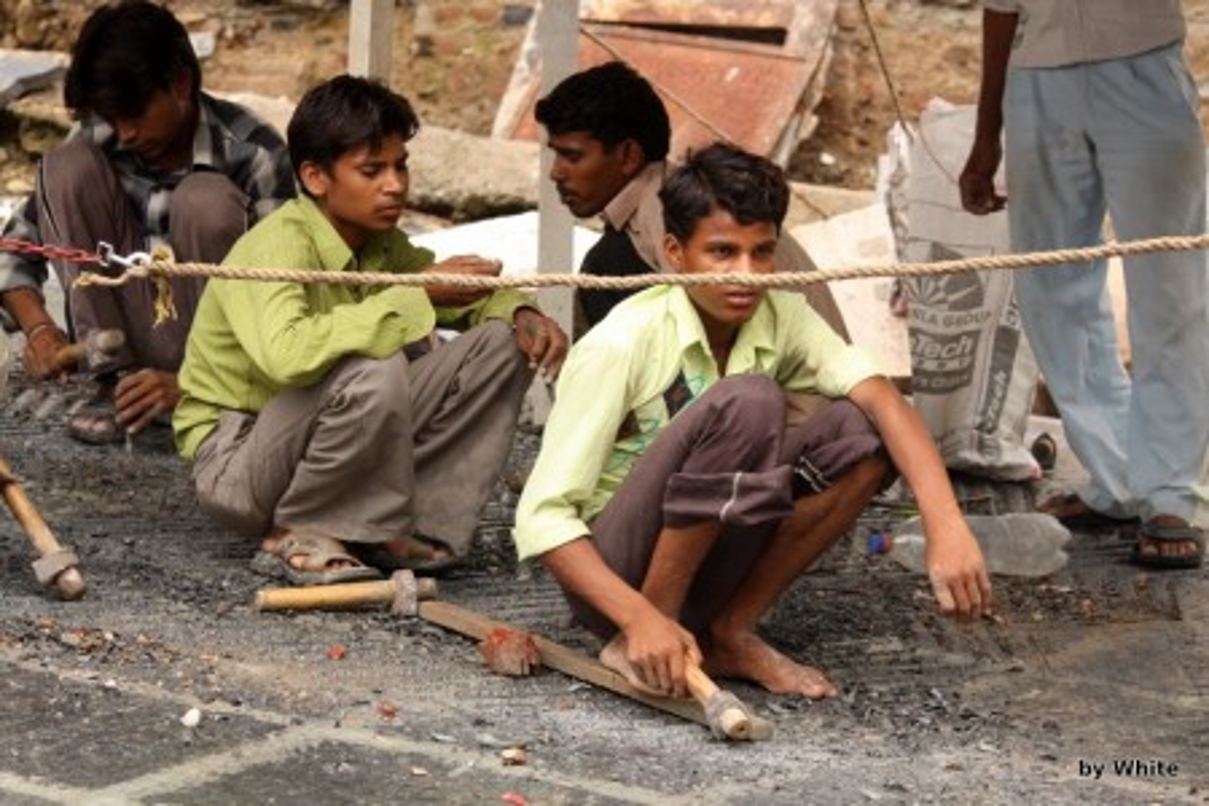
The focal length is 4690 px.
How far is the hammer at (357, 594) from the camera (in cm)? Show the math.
Opposite edges: (254, 594), (437, 592)
True size parallel to the image plane ~ 36.0 cm
Apparent size = sqrt((437 - 254)**2 + (594 - 592)**2) = 183 px
Distance from the camera = focal length * true size / apparent size = 4690 * 36.0 / 183 = 922.6 cm
